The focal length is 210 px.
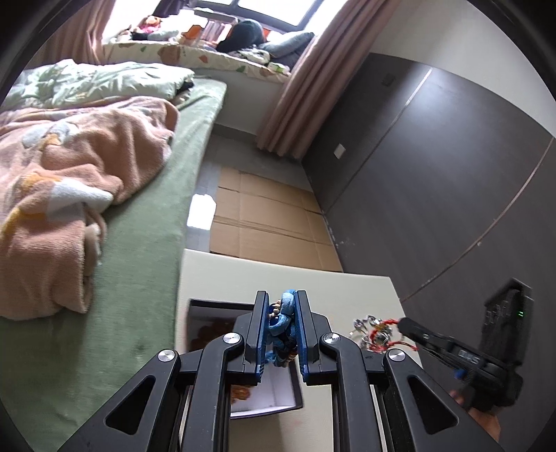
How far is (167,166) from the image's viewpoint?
14.72 inches

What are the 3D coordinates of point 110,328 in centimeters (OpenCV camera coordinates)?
(-18.7, 9.5, 16.6)

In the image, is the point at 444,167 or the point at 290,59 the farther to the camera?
the point at 290,59

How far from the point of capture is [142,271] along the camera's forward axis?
9.03 inches

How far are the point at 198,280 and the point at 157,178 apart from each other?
0.224 metres

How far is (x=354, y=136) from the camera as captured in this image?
117.4 centimetres

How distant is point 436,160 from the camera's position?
66.0cm

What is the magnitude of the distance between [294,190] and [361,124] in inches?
25.08

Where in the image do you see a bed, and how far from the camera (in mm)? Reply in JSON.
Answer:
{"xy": [146, 278], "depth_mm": 228}

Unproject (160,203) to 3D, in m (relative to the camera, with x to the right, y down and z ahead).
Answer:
(-0.198, -0.064, 0.312)

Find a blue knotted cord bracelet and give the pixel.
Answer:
(283,322)

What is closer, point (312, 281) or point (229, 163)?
point (312, 281)

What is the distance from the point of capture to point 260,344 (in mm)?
77

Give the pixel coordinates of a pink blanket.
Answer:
[70,174]

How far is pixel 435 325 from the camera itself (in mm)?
574

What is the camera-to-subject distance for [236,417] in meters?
0.131

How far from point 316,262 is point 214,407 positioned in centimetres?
103.3

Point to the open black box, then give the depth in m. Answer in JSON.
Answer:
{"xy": [219, 305], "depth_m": 0.201}

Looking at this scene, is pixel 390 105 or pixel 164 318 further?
pixel 390 105

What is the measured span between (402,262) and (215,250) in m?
0.773

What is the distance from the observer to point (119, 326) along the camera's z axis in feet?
0.570
